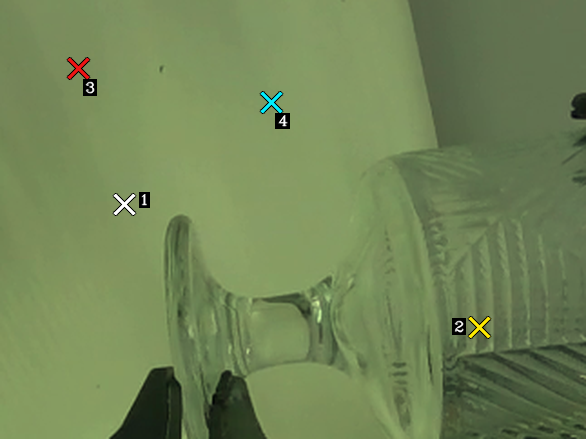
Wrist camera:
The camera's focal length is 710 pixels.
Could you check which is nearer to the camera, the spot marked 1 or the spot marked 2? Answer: The spot marked 2
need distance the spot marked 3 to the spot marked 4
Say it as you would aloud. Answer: Sixteen centimetres
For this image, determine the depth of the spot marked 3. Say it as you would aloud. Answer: Twenty-five centimetres
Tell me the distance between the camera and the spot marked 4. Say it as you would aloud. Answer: Forty centimetres
